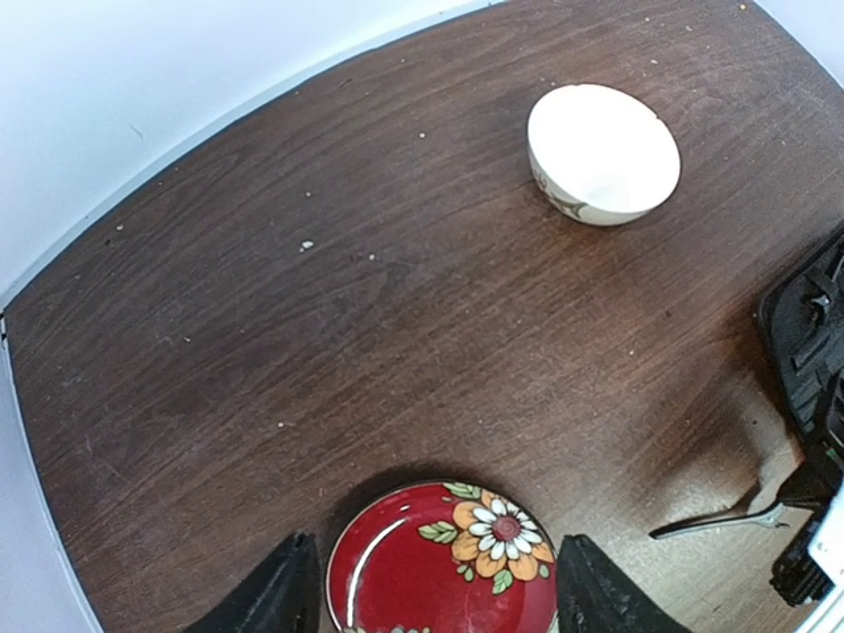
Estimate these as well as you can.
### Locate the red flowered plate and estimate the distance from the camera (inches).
(449,569), 10.8 inches

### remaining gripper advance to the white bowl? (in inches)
10.0

